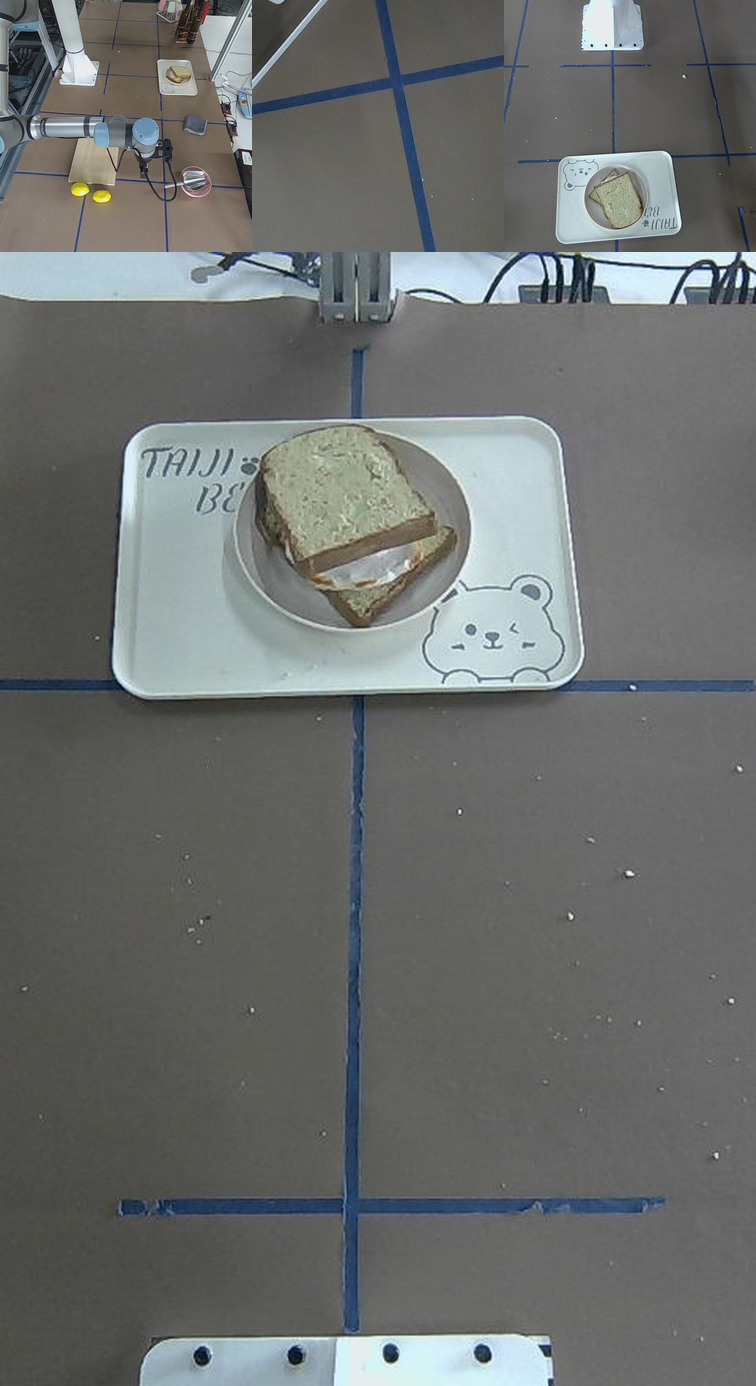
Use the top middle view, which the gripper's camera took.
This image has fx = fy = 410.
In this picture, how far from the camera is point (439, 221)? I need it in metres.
Depth: 0.367 metres.
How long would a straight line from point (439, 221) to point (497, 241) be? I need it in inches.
They're about 2.1 inches apart.
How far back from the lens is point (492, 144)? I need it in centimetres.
I'd say 36.1 centimetres.
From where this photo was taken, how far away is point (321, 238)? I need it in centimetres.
Approximately 37.1 centimetres.
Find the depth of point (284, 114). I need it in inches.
14.4 inches or so.
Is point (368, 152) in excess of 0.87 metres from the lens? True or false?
False.
